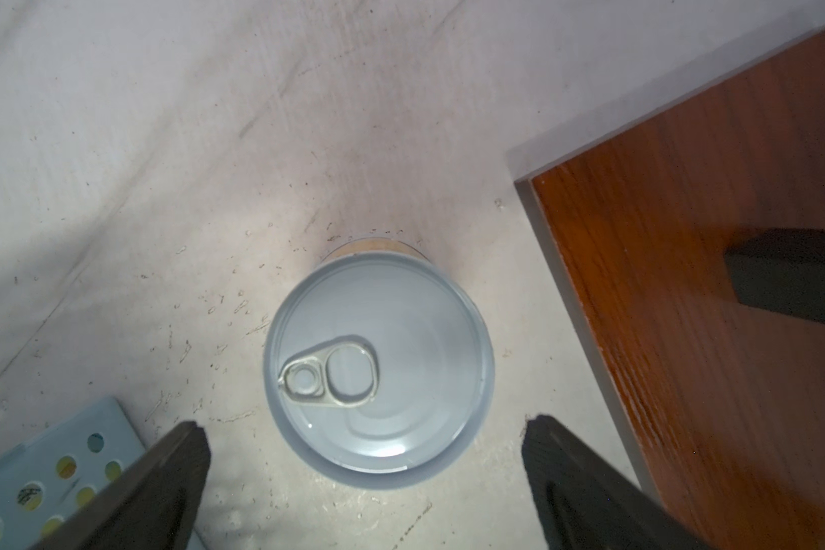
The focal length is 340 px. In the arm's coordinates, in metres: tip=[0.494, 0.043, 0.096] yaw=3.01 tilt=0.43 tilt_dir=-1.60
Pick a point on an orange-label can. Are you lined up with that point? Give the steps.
Orange-label can: at (380, 372)
Where the gripper would land: (367, 403)
Gap right in the picture ≈ 0.005 m
Gap up in the picture ≈ 0.010 m
Picture right, in the arm's axes = (cos(yaw), sin(yaw)) = (cos(3.01), sin(3.01)) = (-0.991, 0.131)
Picture up, in the arm's axes = (-sin(yaw), cos(yaw)) = (-0.131, -0.991)
Move = gap right × picture right + gap up × picture up = 0.005 × (-0.991, 0.131) + 0.010 × (-0.131, -0.991) = (-0.006, -0.009) m
Target = tip + move = (0.494, 0.043) + (-0.006, -0.009) = (0.488, 0.034) m
Length of the move = √((-0.006)² + (-0.009)²) = 0.011 m
Lined up (within 0.02 m)? 0.011 < 0.02, so yes
